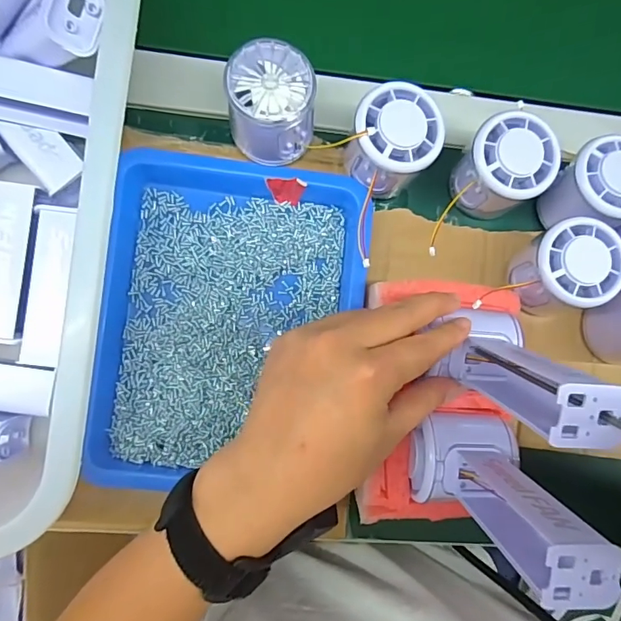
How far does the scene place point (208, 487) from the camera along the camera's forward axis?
0.24 meters

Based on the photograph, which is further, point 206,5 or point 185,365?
point 206,5

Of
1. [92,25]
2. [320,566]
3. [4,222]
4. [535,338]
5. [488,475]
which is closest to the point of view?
[488,475]

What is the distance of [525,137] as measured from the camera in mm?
293

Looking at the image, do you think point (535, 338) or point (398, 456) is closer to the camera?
point (398, 456)

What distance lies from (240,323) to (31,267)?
0.13 metres

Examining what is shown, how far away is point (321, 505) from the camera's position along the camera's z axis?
0.23 m

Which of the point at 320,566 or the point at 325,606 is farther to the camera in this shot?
the point at 320,566

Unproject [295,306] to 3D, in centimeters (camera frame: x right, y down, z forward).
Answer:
(-1.0, -0.2, 33.1)

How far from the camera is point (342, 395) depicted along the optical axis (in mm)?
208

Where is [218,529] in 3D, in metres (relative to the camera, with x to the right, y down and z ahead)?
(-0.046, 0.108, 0.227)

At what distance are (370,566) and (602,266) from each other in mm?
288

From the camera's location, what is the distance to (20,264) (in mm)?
300

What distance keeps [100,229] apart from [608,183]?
311 mm

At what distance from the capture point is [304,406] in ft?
0.70

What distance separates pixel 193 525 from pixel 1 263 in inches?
7.96

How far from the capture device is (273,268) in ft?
1.08

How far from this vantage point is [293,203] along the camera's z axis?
33.4 cm

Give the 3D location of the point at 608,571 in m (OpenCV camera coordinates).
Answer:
(0.115, 0.101, 0.168)

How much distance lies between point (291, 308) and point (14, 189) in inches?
7.46

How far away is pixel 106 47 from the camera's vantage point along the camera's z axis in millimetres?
253

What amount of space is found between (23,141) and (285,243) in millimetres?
177

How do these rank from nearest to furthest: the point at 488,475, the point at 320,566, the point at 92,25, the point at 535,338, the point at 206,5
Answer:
the point at 488,475
the point at 92,25
the point at 535,338
the point at 320,566
the point at 206,5
